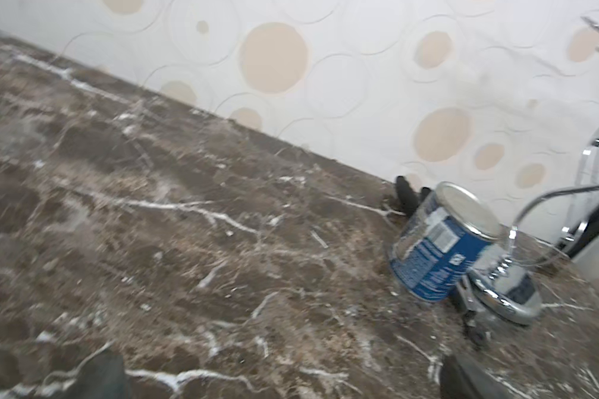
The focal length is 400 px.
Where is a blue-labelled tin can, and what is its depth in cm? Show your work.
Position in the image: (453, 228)
Edge pixels: (402, 282), (479, 201)
Apparent span = √((479 - 402)² + (282 - 201)²) = 112 px
Real span ≈ 12.8 cm
Distance = focal length × real span / apparent span = 400 × 12.8 / 112 = 45.7 cm
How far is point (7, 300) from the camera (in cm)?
27.0
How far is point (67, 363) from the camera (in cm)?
25.7
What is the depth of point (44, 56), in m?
0.500
